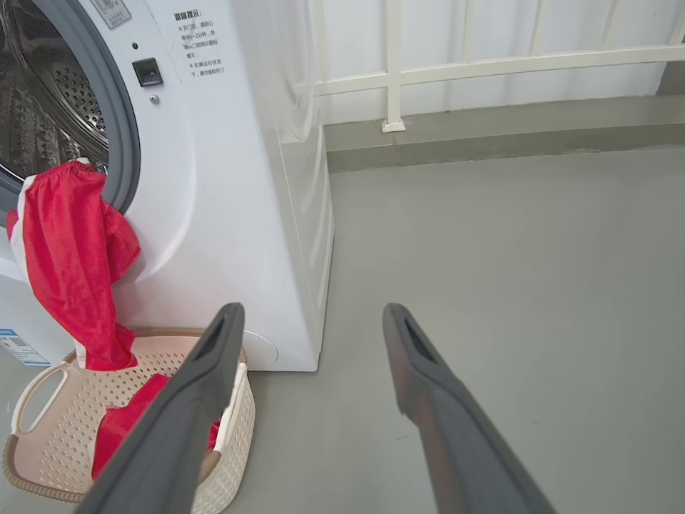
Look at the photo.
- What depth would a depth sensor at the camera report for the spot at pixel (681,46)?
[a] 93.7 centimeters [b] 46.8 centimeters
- a
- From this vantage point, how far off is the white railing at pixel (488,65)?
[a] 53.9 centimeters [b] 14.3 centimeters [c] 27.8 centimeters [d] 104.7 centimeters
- d
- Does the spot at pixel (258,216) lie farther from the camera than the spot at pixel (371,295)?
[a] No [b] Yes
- a
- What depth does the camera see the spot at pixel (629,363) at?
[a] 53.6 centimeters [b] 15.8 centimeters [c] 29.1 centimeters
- a
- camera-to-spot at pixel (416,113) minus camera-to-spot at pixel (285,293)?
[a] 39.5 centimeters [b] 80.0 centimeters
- b
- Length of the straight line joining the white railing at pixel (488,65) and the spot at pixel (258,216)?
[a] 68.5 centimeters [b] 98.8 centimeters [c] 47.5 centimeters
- b
